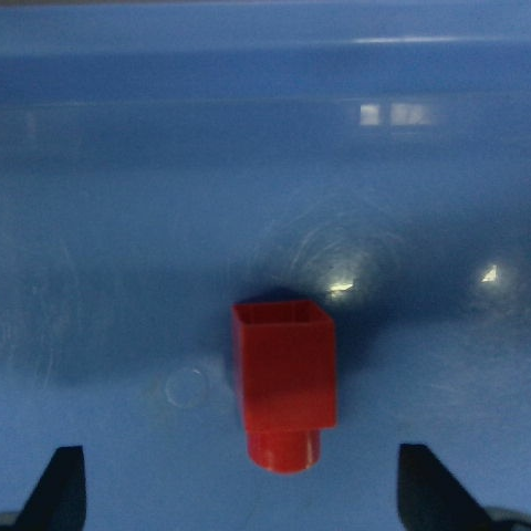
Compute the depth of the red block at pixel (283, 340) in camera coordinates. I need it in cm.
16.9
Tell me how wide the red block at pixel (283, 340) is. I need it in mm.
33
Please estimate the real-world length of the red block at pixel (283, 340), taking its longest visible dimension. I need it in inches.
2.4
